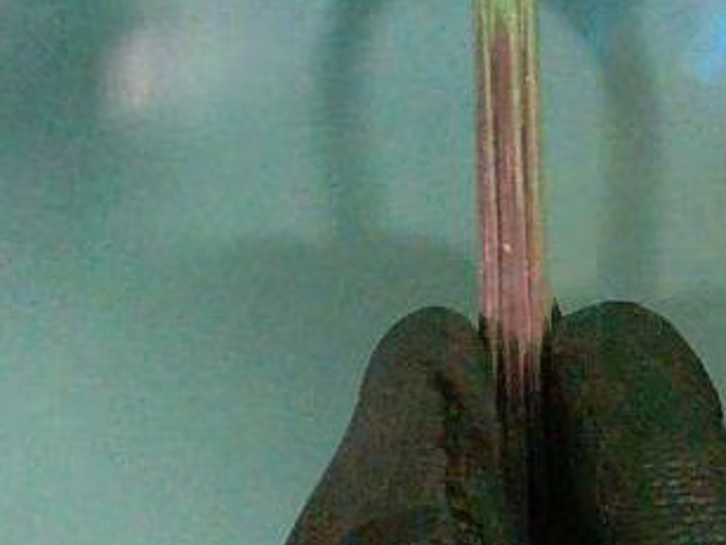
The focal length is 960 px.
**Question:** Which of the surface at column 611, row 524 or the surface at column 236, row 64 is the shorter distance from the camera? Reply in plain English.
**Answer:** Going with the surface at column 611, row 524.

**Question:** Compute the depth of the surface at column 260, row 414 in camera coordinates. Reply in plain English.
**Answer:** Somewhere near 111 millimetres.

**Question:** Kindly provide the distance between the surface at column 611, row 524 and the surface at column 437, row 484. Reply in plain English.
**Answer:** Looks like 13 millimetres.

